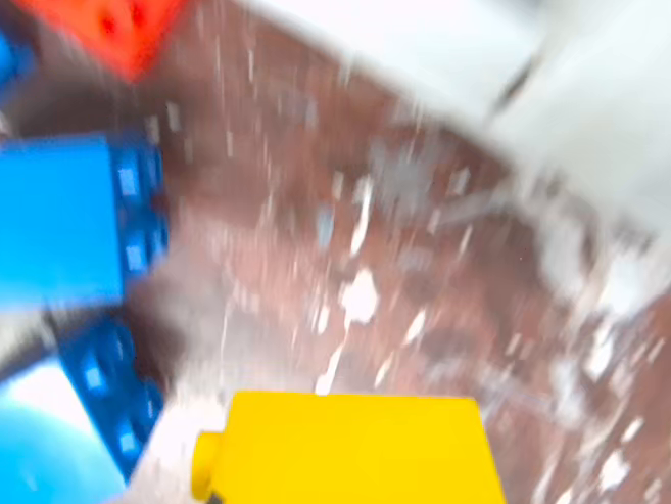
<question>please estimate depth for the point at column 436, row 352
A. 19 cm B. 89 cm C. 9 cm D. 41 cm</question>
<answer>A</answer>
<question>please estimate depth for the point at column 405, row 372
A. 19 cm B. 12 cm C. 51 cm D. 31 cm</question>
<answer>A</answer>
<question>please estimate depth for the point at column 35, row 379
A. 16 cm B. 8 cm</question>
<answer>A</answer>
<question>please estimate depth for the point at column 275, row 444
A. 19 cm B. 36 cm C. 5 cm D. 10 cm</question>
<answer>D</answer>
